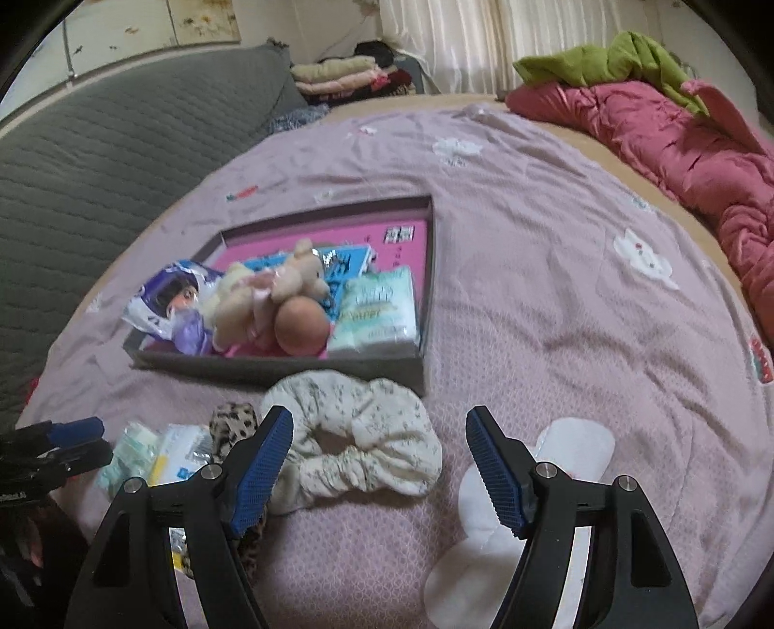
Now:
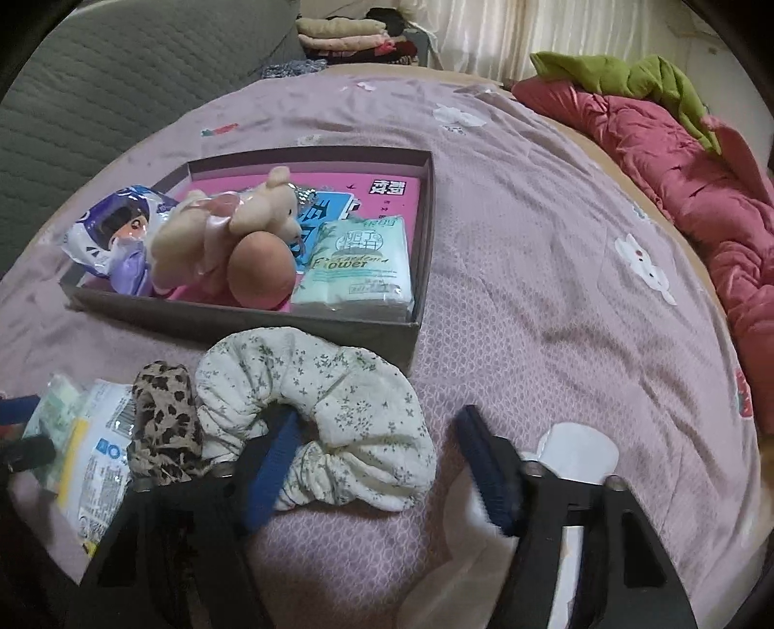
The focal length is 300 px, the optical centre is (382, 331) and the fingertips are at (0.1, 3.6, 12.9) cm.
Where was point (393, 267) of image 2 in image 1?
[401, 313]
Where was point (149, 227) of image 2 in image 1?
[199, 296]
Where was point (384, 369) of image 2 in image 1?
[399, 390]
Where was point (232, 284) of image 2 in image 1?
[280, 340]
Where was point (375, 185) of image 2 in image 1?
[388, 234]
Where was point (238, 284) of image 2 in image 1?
[284, 339]
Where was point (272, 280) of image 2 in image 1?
[310, 334]
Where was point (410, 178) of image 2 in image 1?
[417, 222]
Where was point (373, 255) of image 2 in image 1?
[385, 305]
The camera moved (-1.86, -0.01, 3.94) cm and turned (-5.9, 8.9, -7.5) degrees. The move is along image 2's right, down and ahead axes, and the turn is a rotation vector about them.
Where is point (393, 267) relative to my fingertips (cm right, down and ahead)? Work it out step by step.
In image 1: (401, 313)
Lens distortion: small
Corrected for the turn = (401, 313) rotated by (5.9, -8.9, 7.5) degrees = (359, 281)
Disparity in x = 359 - 393 = -34 px
Pixels from centre = 359 - 382 = -23 px
Depth = (focal length · move right - pixels from centre · move ahead) / disparity = (300 · (-1.86) - (-23) · 3.94) / (-34) = (-558 - (-90.62)) / (-34) = -467.38 / (-34) = 13.7 cm
Right of the camera = (x - centre x) · depth / focal length = (393 - 382) · 13.7 / 300 = 0.5 cm
Down from the camera = (y - centre y) · depth / focal length = (267 - 331) · 13.7 / 300 = -2.9 cm
From the fingertips = (right, down, depth) - fingertips = (0.5, -2.9, 13.7) - (0.1, 3.6, 12.9) = (0.4, -6.5, 0.8) cm
Between the fingers? no
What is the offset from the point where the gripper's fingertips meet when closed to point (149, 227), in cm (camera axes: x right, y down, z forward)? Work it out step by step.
In image 1: (199, 296)
Lens distortion: too large to triangulate
Depth ≈ 17.4 cm
Right of the camera ≈ -18.6 cm
Down from the camera ≈ -8.3 cm
From the fingertips = (right, down, depth) - fingertips = (-18.6, -8.3, 17.4) - (0.1, 3.6, 12.9) = (-18.7, -11.9, 4.5) cm
Between the fingers? no
